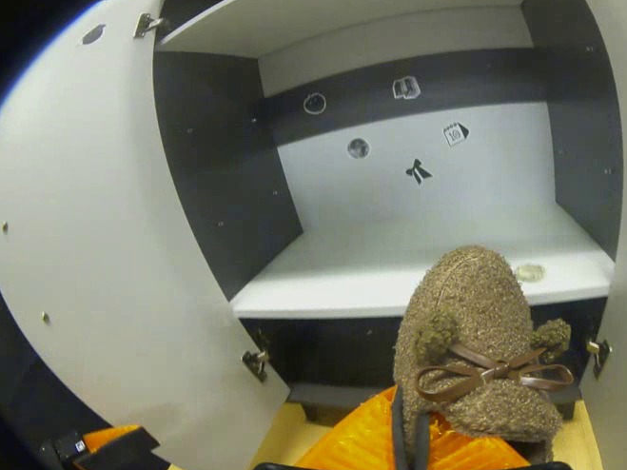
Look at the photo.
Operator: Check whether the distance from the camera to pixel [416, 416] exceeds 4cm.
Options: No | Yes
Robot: Yes
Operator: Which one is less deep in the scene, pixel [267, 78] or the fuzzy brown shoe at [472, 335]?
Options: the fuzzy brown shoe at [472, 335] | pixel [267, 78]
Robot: the fuzzy brown shoe at [472, 335]
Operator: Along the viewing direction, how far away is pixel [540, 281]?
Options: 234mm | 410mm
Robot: 234mm
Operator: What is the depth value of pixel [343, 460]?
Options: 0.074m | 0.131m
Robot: 0.074m
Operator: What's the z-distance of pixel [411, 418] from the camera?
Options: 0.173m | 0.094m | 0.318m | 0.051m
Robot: 0.094m
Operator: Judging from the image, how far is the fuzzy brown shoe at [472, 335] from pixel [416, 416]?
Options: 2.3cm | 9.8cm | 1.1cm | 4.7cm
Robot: 4.7cm
